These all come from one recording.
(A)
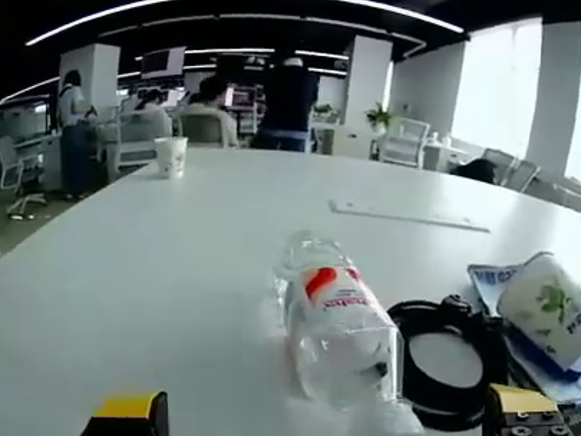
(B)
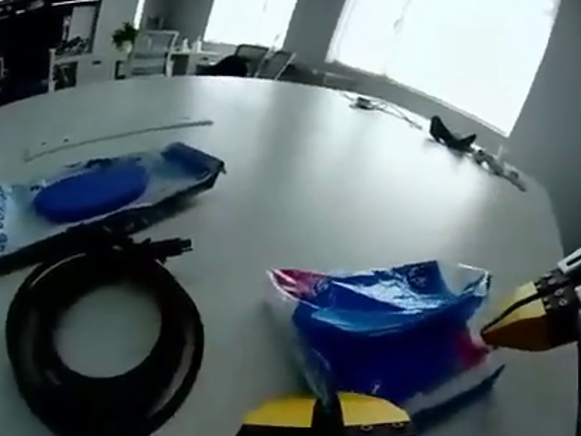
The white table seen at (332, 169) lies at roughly 382 mm from the camera.
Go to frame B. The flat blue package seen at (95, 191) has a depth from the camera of 208 mm.
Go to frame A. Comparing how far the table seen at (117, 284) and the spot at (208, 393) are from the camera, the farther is the table seen at (117, 284).
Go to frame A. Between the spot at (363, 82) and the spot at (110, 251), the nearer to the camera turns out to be the spot at (110, 251).
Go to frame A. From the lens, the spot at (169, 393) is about 144 mm away.
